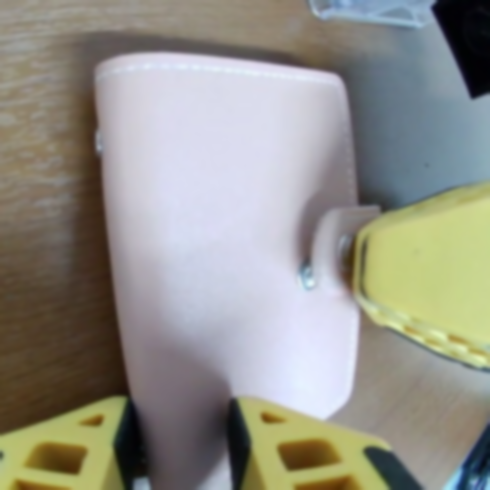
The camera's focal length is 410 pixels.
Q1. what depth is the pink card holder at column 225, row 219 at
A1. It's about 8.8 cm away.

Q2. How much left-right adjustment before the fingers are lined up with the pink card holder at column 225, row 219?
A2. 0.5 cm to the right to line up with the pink card holder at column 225, row 219.

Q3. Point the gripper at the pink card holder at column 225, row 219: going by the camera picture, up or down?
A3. Up in the wrist-cam view.

